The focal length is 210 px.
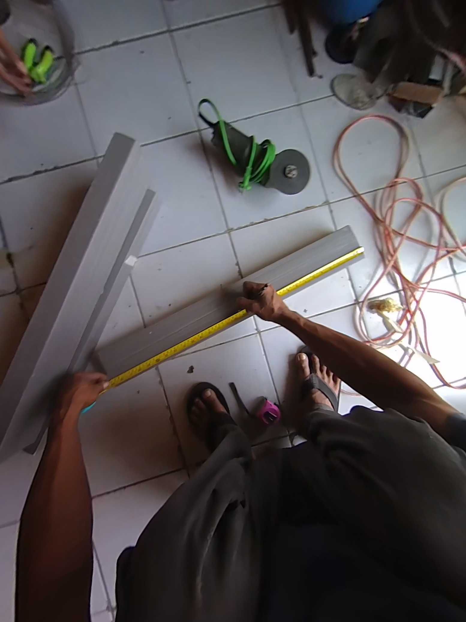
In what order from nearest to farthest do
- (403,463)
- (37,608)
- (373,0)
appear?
(403,463), (37,608), (373,0)

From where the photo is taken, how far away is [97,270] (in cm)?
47.4

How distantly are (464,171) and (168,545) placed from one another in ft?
3.44

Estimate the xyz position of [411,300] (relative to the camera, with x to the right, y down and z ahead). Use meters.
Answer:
(0.502, -0.028, 0.576)

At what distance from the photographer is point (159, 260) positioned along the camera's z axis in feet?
1.89

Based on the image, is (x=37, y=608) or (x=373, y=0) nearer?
(x=37, y=608)

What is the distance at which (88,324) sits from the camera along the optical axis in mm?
513

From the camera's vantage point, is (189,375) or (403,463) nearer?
(403,463)

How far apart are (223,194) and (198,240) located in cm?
14.8

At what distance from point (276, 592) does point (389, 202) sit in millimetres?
793

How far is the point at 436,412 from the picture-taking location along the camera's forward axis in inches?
9.67

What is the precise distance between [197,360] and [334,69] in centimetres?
90.8

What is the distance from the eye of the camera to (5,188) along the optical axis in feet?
1.86

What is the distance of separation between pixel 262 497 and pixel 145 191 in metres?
0.69

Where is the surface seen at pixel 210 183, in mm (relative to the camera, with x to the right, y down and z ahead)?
(-63, -360, 581)

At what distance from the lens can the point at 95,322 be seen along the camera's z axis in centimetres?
52.9

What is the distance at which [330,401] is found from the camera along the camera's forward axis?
53.2 centimetres

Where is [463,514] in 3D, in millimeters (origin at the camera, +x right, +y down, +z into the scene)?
(164, 145, 146)

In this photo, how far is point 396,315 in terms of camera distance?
59.9 centimetres

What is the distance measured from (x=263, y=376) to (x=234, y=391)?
3.66 inches

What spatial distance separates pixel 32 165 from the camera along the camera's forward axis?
56.4 cm

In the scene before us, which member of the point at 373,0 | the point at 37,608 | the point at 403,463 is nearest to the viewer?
the point at 403,463

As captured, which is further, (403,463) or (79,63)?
(79,63)
